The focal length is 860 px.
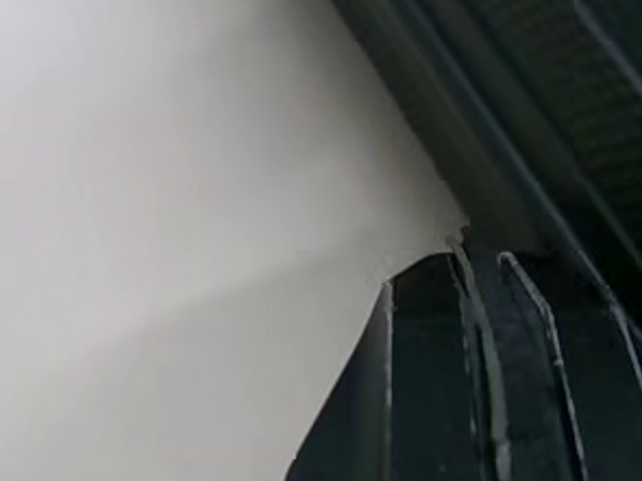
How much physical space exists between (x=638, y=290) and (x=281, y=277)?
0.158 feet

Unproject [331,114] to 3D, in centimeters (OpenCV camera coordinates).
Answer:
(0.2, -1.8, 12.2)

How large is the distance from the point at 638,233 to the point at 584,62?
0.016m

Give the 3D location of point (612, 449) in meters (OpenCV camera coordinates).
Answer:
(0.020, 0.015, 0.057)

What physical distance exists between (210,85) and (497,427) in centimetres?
7.9

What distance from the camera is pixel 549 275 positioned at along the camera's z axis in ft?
0.239

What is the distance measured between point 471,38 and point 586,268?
0.027 meters

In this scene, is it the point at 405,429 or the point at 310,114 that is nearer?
the point at 405,429

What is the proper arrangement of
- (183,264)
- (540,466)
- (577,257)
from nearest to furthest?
(540,466), (577,257), (183,264)

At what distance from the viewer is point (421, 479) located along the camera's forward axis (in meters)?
0.057

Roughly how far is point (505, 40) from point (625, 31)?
0.054 ft

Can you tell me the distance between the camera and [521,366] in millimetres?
63

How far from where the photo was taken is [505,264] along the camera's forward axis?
0.246 feet

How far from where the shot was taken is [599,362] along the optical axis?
62 millimetres

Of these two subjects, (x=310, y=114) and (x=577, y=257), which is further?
(x=310, y=114)

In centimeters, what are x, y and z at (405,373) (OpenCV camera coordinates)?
(0.6, 1.0, 6.5)

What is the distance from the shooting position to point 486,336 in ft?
0.216

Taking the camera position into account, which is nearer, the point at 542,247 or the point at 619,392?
the point at 619,392

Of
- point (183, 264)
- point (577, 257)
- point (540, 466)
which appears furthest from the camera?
point (183, 264)

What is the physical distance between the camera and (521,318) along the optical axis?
6.7 centimetres

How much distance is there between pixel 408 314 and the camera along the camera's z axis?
6.9 centimetres

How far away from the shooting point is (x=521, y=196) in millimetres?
86

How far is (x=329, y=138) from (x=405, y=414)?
0.211 feet
